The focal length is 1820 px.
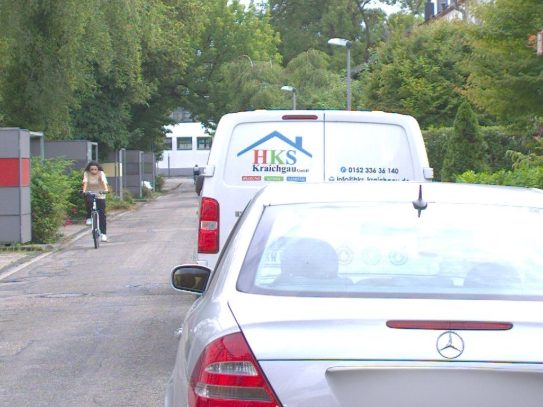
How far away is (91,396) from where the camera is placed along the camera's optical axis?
1197cm

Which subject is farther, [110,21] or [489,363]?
[110,21]

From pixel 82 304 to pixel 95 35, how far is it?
96.2ft

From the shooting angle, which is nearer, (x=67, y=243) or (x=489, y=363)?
(x=489, y=363)

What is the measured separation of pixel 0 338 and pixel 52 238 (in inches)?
864

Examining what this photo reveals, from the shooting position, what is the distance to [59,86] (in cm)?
5051

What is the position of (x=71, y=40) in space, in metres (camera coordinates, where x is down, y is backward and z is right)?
(-4.61, -51.59, -5.68)

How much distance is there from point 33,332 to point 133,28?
3584 centimetres

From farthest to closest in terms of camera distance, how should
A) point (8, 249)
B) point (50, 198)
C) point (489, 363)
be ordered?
point (50, 198), point (8, 249), point (489, 363)

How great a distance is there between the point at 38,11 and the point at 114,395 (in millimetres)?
38024

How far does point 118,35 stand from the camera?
49999 millimetres

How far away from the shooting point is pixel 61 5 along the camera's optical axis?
162 feet

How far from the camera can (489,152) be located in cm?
2446

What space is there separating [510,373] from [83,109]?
49271mm

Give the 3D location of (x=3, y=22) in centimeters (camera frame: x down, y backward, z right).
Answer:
(-519, -5233, -771)

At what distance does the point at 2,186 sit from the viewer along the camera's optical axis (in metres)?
35.0

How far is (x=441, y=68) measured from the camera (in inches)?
1383

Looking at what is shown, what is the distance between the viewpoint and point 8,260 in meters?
31.0

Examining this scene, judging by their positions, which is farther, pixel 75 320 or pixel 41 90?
pixel 41 90

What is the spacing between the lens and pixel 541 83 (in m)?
19.0

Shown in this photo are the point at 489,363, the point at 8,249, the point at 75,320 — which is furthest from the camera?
the point at 8,249

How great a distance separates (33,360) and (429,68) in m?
21.8

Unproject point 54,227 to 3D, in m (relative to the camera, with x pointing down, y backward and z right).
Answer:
(0.50, -38.36, -4.57)
